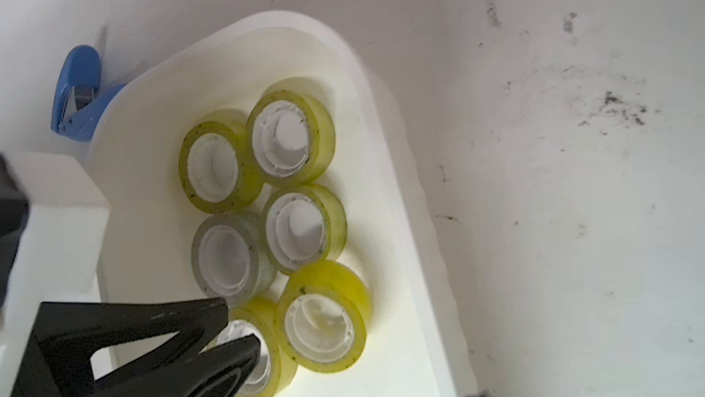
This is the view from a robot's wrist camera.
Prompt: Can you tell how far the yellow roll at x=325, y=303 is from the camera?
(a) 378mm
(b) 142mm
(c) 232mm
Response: (c)

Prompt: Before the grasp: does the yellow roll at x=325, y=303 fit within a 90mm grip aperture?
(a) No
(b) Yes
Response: (b)

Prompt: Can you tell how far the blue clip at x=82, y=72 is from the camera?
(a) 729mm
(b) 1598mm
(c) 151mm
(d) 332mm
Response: (d)

